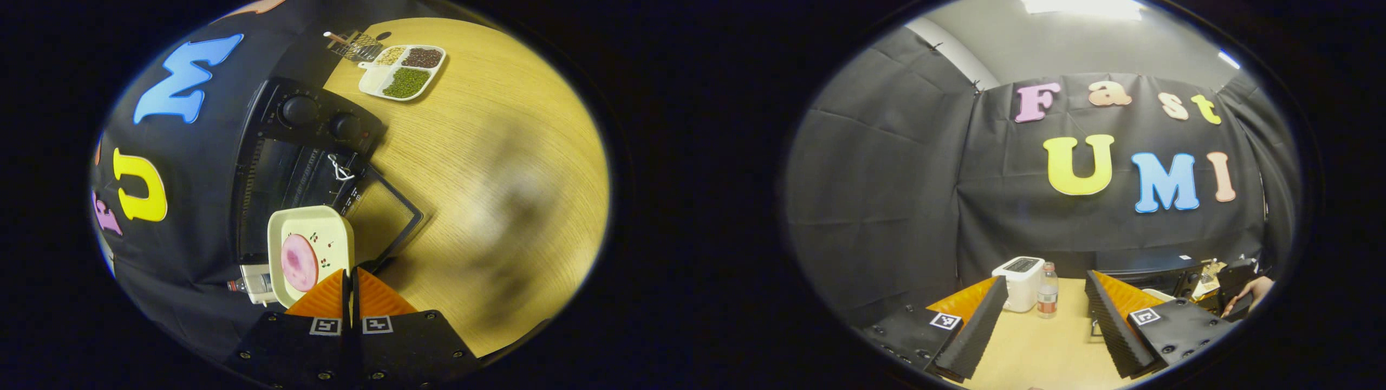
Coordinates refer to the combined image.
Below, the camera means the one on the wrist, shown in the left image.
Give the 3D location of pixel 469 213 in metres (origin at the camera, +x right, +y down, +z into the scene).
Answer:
(0.128, 0.018, 0.152)

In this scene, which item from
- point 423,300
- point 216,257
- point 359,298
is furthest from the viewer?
point 216,257

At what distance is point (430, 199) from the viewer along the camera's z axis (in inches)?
7.42

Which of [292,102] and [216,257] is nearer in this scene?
[292,102]

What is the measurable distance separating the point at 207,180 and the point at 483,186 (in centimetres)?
72.6

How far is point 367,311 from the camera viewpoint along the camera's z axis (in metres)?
0.08

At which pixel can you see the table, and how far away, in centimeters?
(486, 135), 13.1 centimeters

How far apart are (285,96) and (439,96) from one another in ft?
0.61

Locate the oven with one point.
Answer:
(281, 162)

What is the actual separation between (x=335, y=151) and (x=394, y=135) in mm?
89

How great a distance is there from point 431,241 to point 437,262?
0.03 metres

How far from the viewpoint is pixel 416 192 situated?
0.669ft

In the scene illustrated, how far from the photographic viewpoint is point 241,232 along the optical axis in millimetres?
230

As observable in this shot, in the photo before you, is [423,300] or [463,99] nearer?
[463,99]

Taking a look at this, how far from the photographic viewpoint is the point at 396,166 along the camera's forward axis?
227mm

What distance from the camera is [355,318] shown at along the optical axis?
0.07 m

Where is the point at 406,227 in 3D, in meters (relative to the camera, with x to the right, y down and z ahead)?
(0.058, 0.033, 0.165)

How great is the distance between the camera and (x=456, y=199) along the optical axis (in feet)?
0.54

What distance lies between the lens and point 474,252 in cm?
14.3

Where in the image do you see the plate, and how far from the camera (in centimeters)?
(331, 223), 17.2 centimeters
